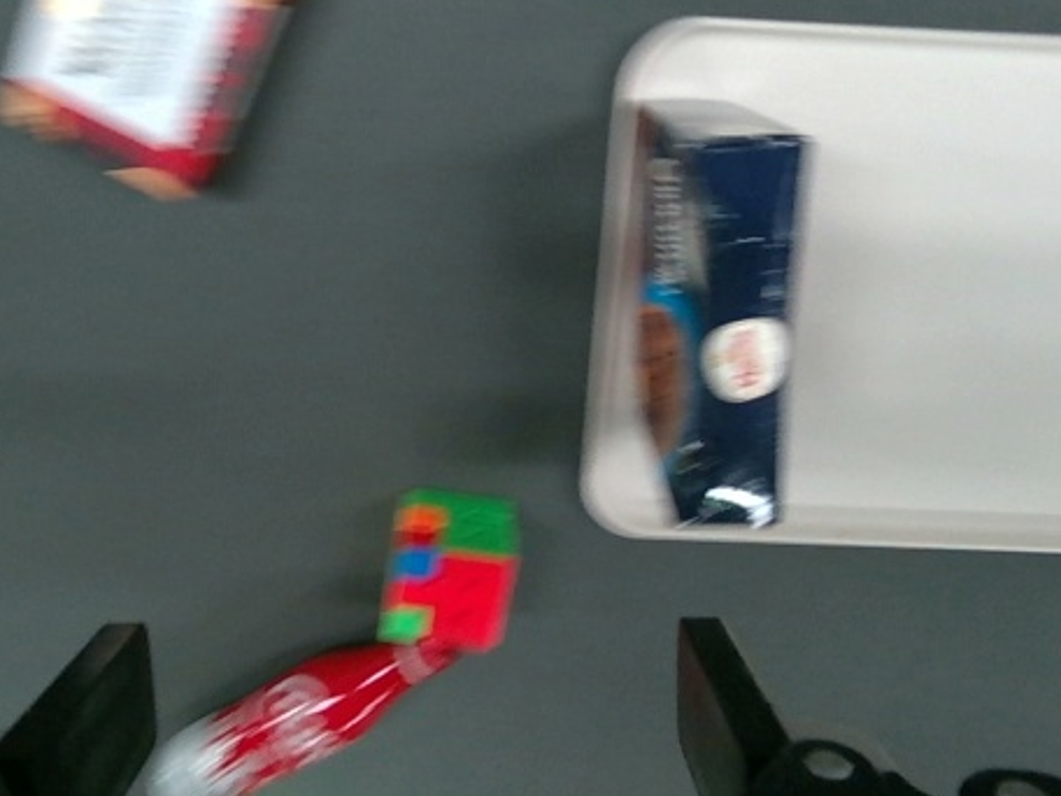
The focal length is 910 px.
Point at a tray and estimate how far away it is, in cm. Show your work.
Location: (1003, 380)
Edge pixels: (895, 545), (912, 30)
Size in the image = √((912 - 895)² + (545 - 30)²) = 515 px
True size ≈ 25.0 cm
Depth = focal length × true size / size in the image = 910 × 25.0 / 515 = 44.2 cm
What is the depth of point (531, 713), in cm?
49.3
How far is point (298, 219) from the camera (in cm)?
41.7
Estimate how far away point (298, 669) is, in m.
0.46
